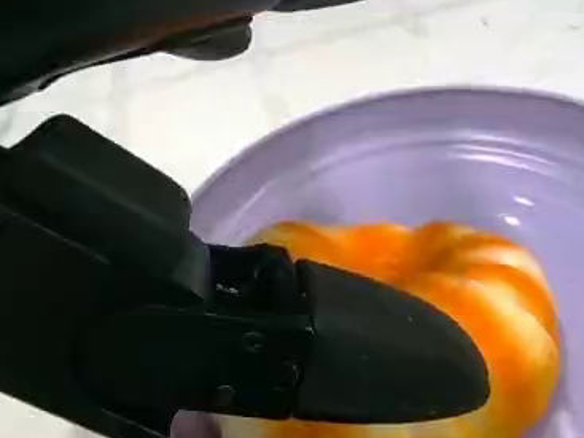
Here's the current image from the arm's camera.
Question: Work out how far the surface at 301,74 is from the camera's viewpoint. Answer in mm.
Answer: 354 mm.

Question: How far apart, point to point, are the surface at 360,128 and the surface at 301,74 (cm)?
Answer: 9 cm.

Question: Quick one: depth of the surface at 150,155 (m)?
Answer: 0.33 m.

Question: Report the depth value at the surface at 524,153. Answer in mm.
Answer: 254 mm.

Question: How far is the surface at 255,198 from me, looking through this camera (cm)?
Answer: 26 cm.

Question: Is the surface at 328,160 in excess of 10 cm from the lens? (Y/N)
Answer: Y.

